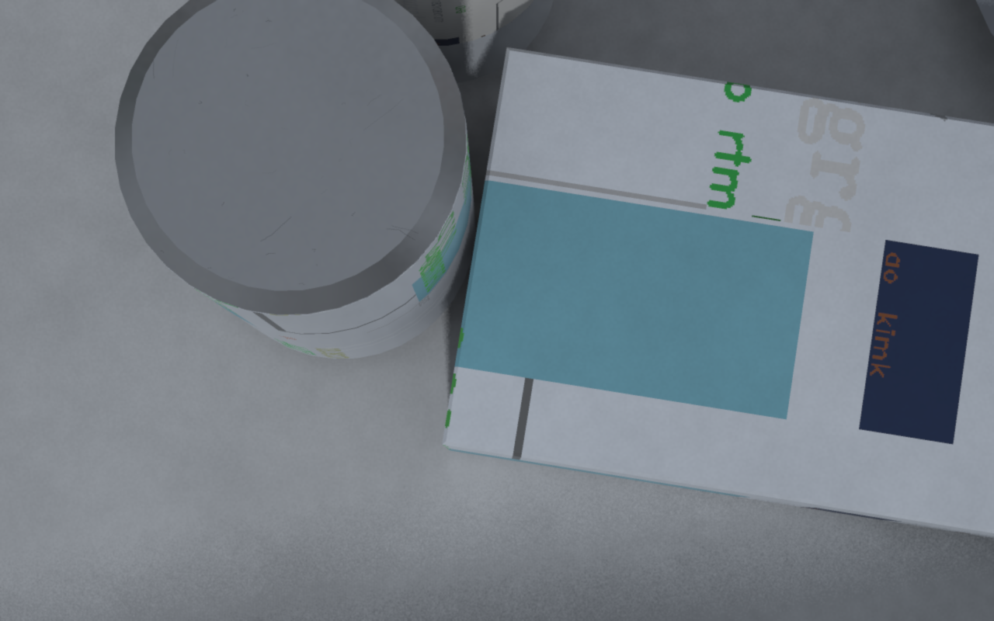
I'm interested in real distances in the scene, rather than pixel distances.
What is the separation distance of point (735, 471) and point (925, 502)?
0.041m

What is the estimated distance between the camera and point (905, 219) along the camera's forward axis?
391 mm

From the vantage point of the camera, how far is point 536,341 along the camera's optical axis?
0.388m

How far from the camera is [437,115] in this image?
33.4 cm

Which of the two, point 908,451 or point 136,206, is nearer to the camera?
point 136,206

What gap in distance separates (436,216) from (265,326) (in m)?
0.057

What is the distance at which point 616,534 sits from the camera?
0.447 metres

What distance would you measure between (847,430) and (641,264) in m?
0.057

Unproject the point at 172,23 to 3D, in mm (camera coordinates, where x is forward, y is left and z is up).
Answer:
(338, 61, 54)

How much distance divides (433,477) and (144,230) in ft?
0.448

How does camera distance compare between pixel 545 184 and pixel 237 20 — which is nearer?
pixel 237 20

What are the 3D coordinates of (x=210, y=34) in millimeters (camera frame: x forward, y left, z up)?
(336, 53, 51)

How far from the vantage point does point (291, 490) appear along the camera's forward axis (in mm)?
449

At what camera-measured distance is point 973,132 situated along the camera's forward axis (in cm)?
39.3

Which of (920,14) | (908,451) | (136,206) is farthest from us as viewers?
(920,14)

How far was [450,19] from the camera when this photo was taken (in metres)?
0.396

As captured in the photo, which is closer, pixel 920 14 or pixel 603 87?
pixel 603 87

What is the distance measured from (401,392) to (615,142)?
96 millimetres

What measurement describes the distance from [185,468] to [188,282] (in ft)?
0.408

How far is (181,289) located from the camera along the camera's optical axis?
45.4 cm

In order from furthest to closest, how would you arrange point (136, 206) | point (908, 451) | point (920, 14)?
point (920, 14)
point (908, 451)
point (136, 206)

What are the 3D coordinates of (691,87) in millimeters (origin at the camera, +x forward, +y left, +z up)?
(394, -43, 49)

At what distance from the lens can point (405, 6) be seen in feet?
1.267
